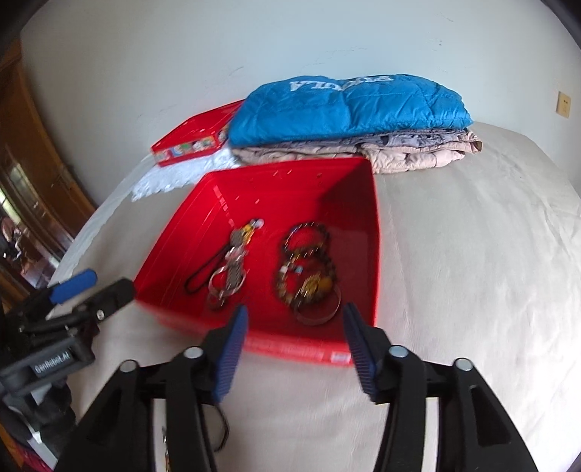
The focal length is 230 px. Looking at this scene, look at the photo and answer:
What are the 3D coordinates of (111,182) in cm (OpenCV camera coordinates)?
(-103.6, -32.6, 102.2)

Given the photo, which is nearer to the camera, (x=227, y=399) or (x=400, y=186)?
(x=227, y=399)

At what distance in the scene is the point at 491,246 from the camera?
212 millimetres

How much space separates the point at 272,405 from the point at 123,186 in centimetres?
83.2

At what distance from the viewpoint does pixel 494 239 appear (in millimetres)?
218

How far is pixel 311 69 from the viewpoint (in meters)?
0.521

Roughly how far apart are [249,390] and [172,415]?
0.546ft

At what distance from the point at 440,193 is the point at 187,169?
0.508 meters

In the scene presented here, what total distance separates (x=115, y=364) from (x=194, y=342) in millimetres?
148

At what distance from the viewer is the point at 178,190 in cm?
47.6

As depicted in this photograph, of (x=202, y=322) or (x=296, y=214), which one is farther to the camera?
(x=296, y=214)

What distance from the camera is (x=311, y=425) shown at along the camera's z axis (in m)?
0.147

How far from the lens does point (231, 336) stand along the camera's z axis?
8.6cm

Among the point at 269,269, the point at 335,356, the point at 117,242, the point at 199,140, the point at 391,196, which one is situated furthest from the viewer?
the point at 199,140

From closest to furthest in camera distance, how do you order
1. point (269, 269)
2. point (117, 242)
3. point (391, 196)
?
point (269, 269)
point (391, 196)
point (117, 242)

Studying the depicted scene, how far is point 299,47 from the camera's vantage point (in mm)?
479

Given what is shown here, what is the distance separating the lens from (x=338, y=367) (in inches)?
7.06

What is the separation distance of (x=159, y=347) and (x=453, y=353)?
0.321m

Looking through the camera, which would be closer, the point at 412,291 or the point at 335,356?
the point at 335,356

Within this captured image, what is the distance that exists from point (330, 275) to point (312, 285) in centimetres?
2.1

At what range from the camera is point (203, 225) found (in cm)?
34.1

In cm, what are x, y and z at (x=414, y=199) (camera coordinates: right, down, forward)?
(17.7, -5.3, 29.5)

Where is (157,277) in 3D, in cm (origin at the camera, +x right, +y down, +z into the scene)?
(-16.5, 5.0, 25.2)
